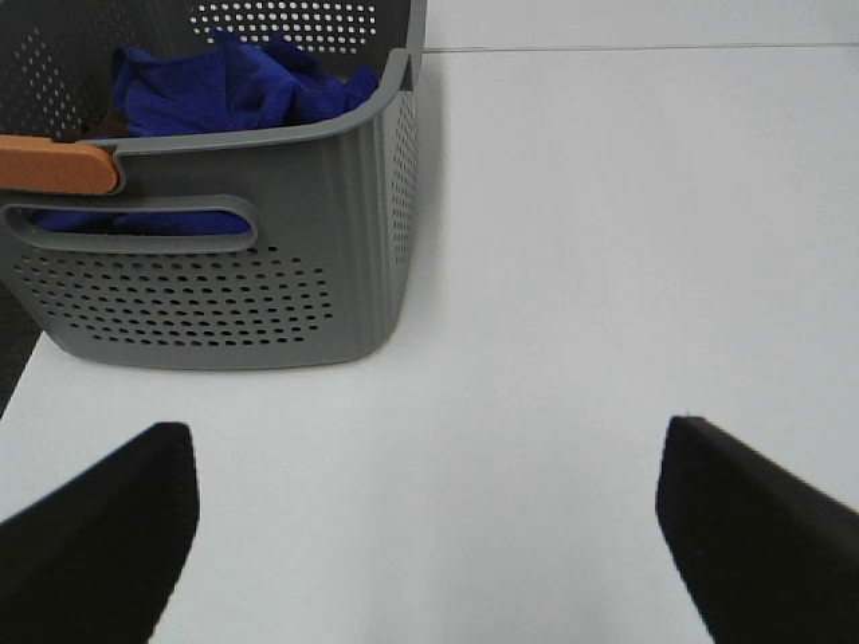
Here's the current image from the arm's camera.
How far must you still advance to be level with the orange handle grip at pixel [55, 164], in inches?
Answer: 7.3in.
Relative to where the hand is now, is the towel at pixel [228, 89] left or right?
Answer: Left.
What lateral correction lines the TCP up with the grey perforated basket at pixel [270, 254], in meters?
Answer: Left by 0.077m.
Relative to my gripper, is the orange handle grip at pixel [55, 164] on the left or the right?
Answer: Left.
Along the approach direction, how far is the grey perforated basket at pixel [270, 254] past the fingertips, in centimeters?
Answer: 22.4cm.
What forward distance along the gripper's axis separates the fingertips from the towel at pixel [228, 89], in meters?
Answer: 0.361m.
